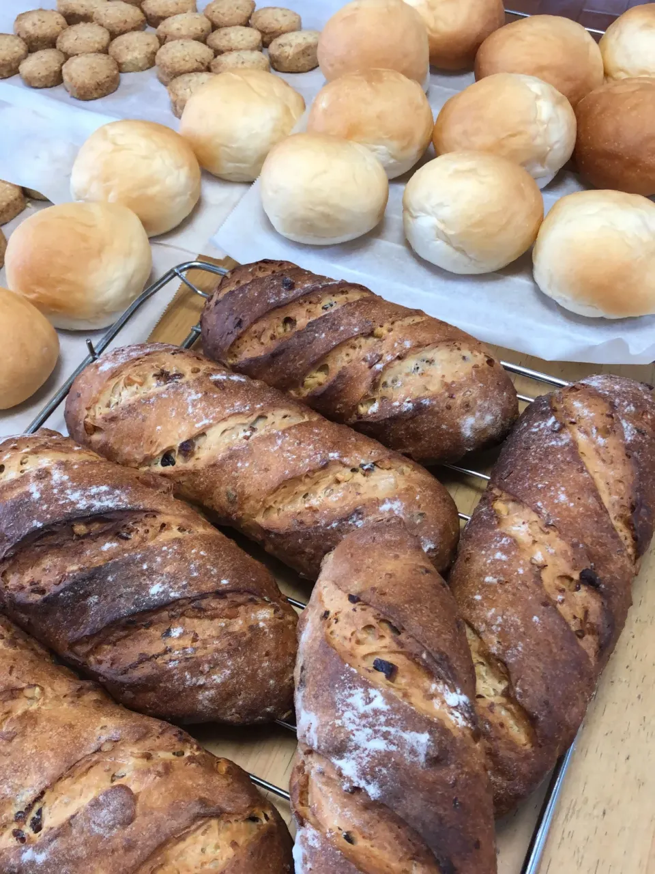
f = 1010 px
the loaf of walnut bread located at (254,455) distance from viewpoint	0.495 m
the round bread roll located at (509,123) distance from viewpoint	0.602 m
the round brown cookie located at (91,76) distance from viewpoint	0.714 m
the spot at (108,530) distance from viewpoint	0.466 m
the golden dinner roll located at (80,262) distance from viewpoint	0.578 m
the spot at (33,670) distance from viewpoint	0.444 m
